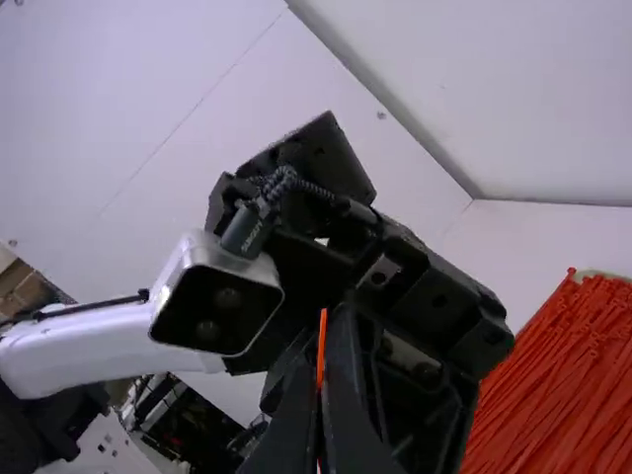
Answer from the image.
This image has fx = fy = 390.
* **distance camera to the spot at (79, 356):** 28.3 cm
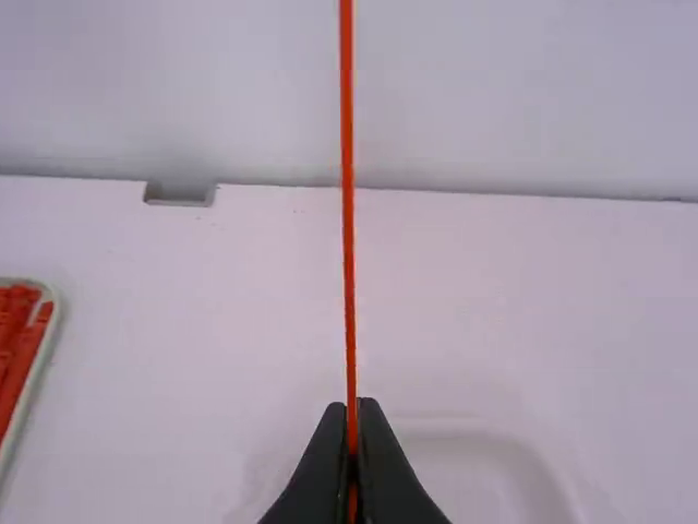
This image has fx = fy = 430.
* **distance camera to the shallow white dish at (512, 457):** 28.4 cm
